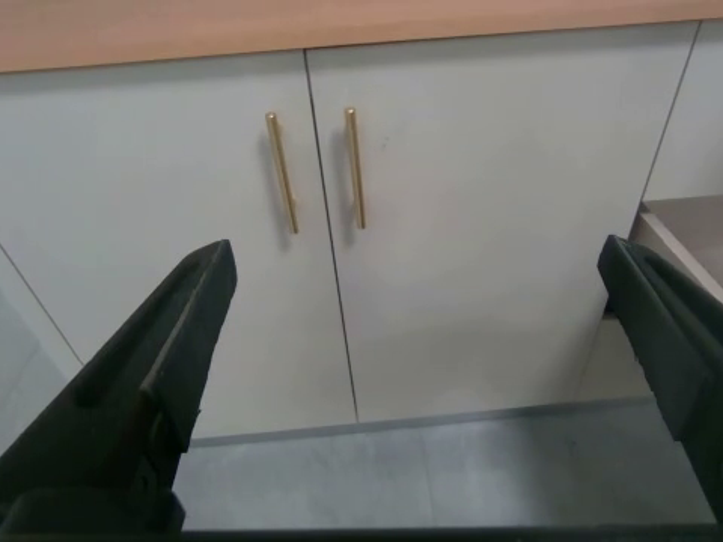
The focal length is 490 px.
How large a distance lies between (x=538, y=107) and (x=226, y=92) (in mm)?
332

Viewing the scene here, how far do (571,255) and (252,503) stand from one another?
2.316ft

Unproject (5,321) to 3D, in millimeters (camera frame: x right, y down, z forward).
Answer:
(-464, 66, 658)

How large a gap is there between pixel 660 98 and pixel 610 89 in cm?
6.4

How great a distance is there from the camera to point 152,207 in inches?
23.00

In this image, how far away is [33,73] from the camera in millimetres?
487

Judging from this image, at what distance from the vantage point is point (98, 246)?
0.614m

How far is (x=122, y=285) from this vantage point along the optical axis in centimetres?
65.4

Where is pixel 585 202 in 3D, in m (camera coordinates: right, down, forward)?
(0.286, -0.088, 0.620)

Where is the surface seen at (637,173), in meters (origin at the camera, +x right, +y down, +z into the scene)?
(0.344, -0.121, 0.598)

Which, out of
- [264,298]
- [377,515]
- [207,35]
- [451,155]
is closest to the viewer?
[207,35]

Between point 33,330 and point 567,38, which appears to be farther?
point 33,330

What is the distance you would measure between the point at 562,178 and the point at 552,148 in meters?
0.046

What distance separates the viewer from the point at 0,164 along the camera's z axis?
543 mm

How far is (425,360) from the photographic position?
0.794 meters

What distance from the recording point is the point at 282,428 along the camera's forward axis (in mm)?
884

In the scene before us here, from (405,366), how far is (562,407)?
414 mm

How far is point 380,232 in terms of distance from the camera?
62.9 centimetres

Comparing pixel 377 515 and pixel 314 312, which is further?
pixel 377 515

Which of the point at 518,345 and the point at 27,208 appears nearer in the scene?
the point at 27,208

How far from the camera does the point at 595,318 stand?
29.73 inches

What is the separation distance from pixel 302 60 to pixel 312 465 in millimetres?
747

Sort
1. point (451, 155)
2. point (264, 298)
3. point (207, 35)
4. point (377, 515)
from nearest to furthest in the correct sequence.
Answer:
1. point (207, 35)
2. point (451, 155)
3. point (264, 298)
4. point (377, 515)
